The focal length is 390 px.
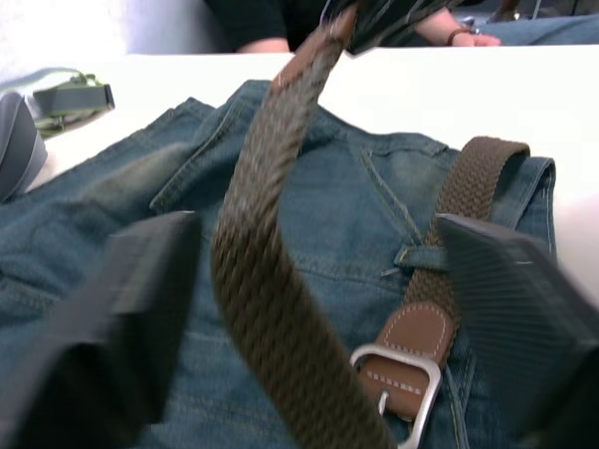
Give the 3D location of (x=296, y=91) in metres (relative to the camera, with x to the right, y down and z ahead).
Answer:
(-0.001, -0.030, 0.088)

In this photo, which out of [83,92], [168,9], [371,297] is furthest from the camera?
[168,9]

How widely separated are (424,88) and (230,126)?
0.695 feet

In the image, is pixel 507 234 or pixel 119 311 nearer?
pixel 119 311

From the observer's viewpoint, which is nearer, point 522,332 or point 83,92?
point 522,332

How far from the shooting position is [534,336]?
0.203ft

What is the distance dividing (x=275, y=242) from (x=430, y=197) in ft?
0.689

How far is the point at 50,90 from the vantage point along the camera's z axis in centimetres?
49.1

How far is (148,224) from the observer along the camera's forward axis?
3.00 inches

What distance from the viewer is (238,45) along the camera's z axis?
81.6 centimetres

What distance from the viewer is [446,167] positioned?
0.281 metres

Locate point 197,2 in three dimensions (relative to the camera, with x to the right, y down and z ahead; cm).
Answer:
(-20.9, -45.4, 79.0)

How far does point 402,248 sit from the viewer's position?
234 mm

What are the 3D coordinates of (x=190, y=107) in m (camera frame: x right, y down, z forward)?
(-0.129, -0.139, 0.460)

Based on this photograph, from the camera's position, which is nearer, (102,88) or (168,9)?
(102,88)

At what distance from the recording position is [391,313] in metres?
0.205

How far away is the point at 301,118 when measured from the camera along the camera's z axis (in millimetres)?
84

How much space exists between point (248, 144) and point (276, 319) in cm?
4.0

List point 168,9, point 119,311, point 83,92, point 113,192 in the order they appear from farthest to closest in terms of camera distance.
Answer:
1. point 168,9
2. point 83,92
3. point 113,192
4. point 119,311

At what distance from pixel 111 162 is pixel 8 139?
0.316 feet

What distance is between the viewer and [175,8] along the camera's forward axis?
747 mm

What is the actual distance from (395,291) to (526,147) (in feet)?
0.423

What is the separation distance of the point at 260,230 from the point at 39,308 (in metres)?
0.248
